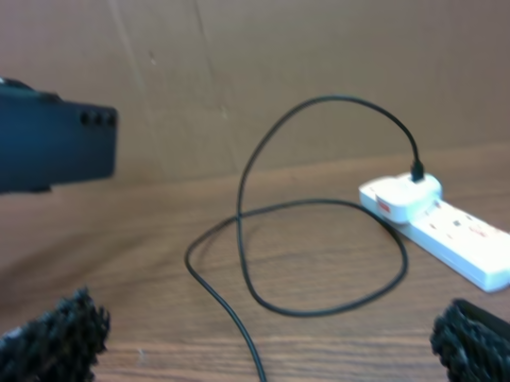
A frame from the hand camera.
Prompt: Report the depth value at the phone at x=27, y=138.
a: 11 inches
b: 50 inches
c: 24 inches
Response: a

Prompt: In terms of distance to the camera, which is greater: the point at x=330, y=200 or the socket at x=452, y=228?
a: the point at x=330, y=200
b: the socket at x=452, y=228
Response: a

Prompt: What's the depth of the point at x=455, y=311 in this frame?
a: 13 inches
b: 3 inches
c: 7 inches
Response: b

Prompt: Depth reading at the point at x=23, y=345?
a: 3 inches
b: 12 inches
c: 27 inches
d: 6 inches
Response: a

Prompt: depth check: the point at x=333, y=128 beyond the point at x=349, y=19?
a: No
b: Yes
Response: b

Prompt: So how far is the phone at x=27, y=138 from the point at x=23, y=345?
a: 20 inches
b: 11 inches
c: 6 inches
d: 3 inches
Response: b

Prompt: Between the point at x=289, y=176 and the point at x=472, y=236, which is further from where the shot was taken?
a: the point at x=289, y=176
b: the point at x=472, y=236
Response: a

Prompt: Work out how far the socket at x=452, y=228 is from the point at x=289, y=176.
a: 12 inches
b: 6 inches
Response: a

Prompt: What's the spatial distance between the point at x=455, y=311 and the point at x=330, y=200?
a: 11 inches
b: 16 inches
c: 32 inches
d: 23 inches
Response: b

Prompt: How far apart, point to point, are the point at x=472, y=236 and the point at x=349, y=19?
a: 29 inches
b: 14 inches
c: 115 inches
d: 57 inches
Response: b

